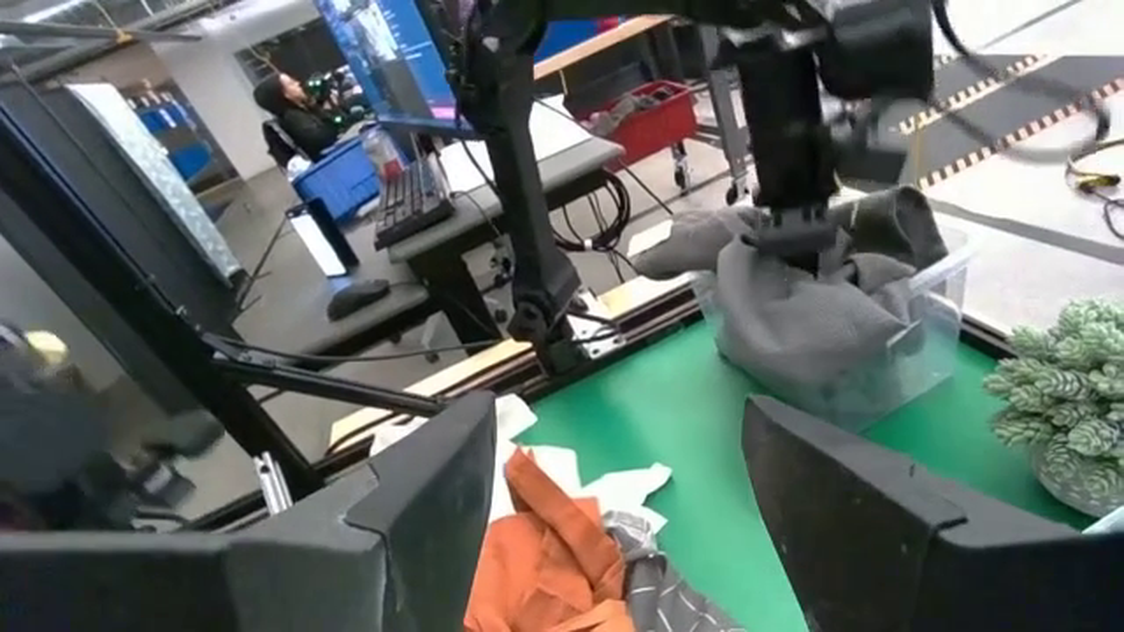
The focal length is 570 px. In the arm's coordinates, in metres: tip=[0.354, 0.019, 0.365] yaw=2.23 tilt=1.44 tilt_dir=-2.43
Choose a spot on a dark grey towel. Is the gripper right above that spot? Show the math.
Dark grey towel: pixel (808, 316)
Where the gripper would land: below the image
Gap right in the image ≈ 0.115 m
Gap up in the image ≈ 0.317 m
Image right, in the arm's axes = (cos(yaw), sin(yaw)) = (cos(2.23), sin(2.23)) = (-0.612, 0.790)
Image up, in the arm's axes = (-sin(yaw), cos(yaw)) = (-0.790, -0.612)
Move = gap right × image right + gap up × image up = 0.115 × (-0.612, 0.790) + 0.317 × (-0.790, -0.612) = (-0.321, -0.103) m
Goal = tip + move = (0.354, 0.019) + (-0.321, -0.103) = (0.033, -0.084) m
Length of the move = √((-0.321)² + (-0.103)²) = 0.337 m
Lined up (within 0.02 m)? 0.337 ≥ 0.02, so no
